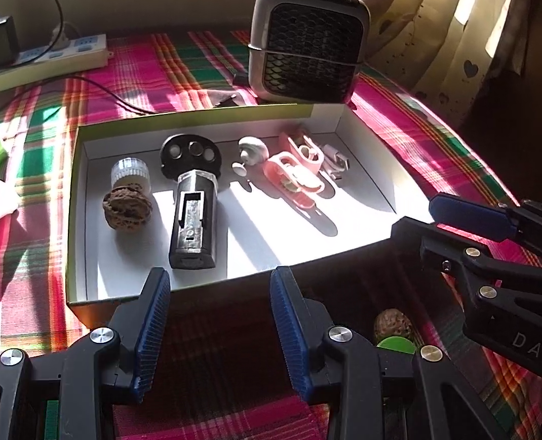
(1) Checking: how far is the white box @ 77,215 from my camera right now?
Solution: 166 mm
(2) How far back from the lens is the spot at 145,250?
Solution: 184 mm
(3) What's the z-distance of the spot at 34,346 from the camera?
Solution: 129 mm
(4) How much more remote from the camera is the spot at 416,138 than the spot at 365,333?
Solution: 164 mm
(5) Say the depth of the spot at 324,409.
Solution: 148 mm
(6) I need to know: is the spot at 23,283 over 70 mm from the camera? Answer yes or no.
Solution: yes
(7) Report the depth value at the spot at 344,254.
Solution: 175 mm
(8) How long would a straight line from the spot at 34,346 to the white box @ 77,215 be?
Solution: 87 mm
